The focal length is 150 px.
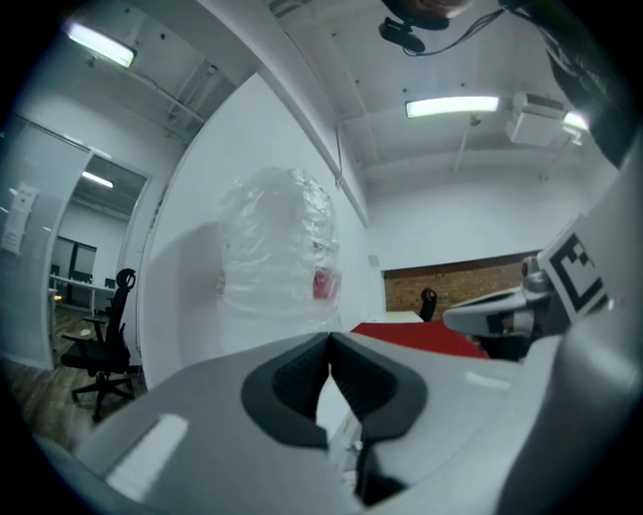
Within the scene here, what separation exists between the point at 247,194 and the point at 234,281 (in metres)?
0.150

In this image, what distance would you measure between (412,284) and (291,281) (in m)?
2.316

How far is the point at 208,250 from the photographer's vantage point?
0.314 m

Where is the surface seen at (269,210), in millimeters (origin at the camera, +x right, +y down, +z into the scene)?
(-90, -77, 235)

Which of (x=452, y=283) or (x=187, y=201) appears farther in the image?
(x=452, y=283)

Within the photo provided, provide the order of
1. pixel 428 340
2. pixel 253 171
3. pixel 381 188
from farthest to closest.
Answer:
pixel 381 188 → pixel 428 340 → pixel 253 171

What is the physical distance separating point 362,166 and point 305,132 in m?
1.609

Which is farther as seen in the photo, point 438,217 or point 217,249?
point 438,217

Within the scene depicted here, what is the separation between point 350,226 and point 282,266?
131.6 centimetres

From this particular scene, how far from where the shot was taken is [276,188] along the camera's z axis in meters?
0.242

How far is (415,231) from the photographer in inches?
80.02

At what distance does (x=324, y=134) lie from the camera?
100.9 centimetres

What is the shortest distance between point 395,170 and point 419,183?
0.456m

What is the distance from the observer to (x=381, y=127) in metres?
1.540

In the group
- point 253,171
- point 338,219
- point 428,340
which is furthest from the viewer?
point 338,219

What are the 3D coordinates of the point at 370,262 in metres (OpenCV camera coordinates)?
(0.665, 0.070, 2.152)

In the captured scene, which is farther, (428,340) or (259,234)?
(428,340)

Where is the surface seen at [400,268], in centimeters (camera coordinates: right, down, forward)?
(109.9, 15.8, 206.1)

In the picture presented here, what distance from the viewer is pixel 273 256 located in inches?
8.86

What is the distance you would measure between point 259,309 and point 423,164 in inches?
114.30

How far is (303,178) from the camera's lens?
27.0cm

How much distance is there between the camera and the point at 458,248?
174.8 cm

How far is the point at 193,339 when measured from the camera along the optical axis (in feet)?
0.816
